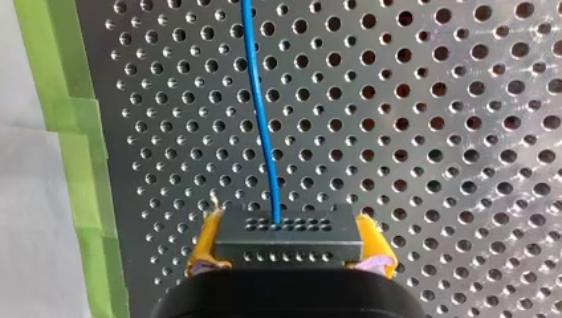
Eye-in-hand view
> Is the spot at x=363, y=247 at a shallower depth than the spot at x=57, y=82?
Yes.
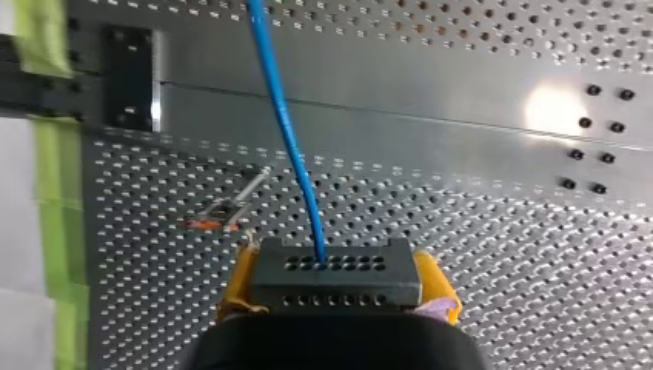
> Is the spot at x=509, y=136 at a shallower depth than the spot at x=224, y=222?
No.
